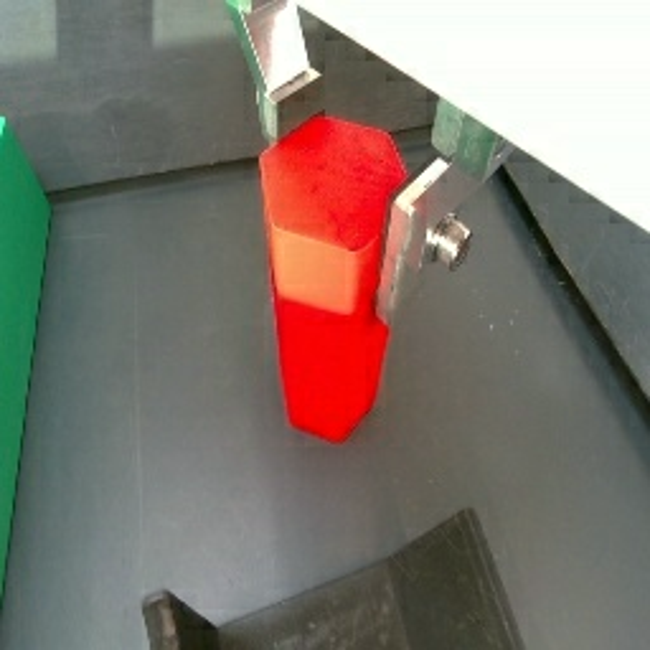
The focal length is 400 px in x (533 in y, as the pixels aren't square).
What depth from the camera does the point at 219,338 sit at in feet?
0.717

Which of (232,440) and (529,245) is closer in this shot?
(232,440)

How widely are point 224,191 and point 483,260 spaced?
17.3cm

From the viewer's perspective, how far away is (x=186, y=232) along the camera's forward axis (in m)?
0.252

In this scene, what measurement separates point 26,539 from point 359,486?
14.7cm

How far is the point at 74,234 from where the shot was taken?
0.247m

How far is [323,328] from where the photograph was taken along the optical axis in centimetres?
13.7

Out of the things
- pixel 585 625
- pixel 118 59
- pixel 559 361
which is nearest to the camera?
pixel 585 625

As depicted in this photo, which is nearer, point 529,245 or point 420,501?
point 420,501

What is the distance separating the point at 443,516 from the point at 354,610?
0.053 meters

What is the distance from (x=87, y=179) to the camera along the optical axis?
0.833ft

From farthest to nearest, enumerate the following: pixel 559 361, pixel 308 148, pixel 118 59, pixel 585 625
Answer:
1. pixel 118 59
2. pixel 559 361
3. pixel 585 625
4. pixel 308 148

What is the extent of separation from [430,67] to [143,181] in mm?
235

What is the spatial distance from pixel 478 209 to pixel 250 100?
6.47 inches

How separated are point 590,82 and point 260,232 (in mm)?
209

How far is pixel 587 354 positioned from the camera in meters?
0.222

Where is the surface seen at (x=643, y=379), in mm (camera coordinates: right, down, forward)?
(167, 20, 201)

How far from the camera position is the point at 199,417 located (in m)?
0.198

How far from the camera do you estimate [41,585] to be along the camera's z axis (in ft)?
0.536

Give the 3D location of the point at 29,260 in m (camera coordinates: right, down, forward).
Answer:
(-0.160, -0.028, 0.219)

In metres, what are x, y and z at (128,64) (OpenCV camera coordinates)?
(-0.119, -0.124, 0.248)

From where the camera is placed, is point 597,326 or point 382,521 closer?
point 382,521

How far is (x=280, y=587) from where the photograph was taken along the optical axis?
0.166 m
